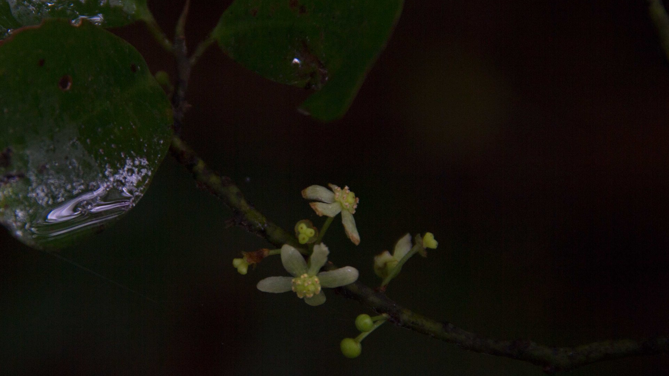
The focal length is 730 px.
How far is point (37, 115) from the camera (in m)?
0.052
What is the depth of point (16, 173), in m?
0.051
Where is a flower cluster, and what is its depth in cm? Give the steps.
Location: (319, 257)
Edges: (232, 260), (433, 248)
Apparent span = sqrt((433 - 232)^2 + (260 - 248)^2) = 201 px
Real span: about 1.9 cm
Distance = focal length * real span / apparent span = 730 * 1.9 / 201 = 6.9 cm
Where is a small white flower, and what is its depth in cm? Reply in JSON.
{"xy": [308, 275], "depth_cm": 6.9}
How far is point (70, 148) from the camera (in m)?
0.054
